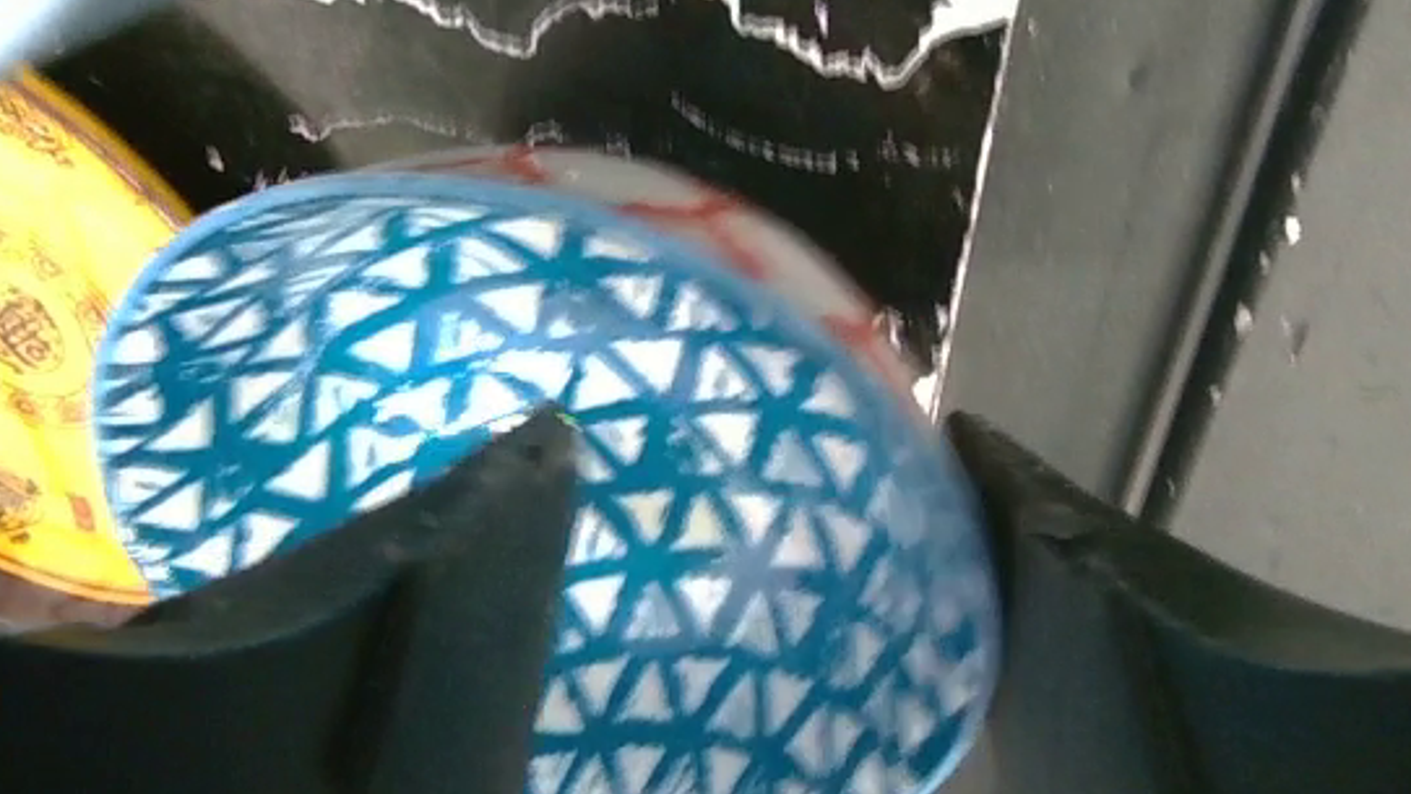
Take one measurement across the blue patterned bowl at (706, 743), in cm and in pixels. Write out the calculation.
True size: about 11.5 cm
Opposite edges: (174, 240), (945, 774)
Apparent size = sqrt((945 - 174)^2 + (774 - 240)^2) = 938 px
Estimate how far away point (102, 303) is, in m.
0.191
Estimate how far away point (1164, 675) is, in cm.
6.7
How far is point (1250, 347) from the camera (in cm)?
15.2
